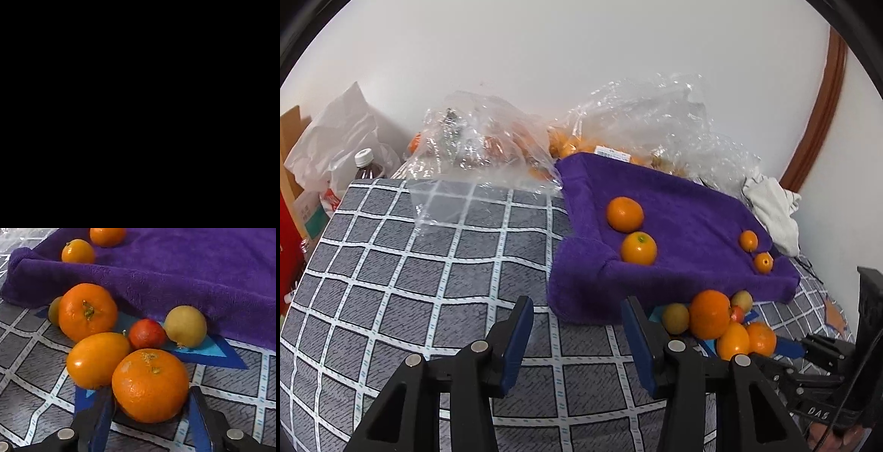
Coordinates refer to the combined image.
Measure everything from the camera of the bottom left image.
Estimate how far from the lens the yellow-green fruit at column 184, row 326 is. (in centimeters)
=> 13.5 cm, roughly.
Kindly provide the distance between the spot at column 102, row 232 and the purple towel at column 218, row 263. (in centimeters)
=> approx 12.8 cm
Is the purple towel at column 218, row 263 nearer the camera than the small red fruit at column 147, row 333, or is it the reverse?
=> The small red fruit is closer.
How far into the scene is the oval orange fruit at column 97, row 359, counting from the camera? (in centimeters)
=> Somewhere near 12.4 cm.
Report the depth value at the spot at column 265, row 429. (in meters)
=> Depth: 0.104 m.
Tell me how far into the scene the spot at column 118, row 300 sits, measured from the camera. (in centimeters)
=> 16.3 cm.
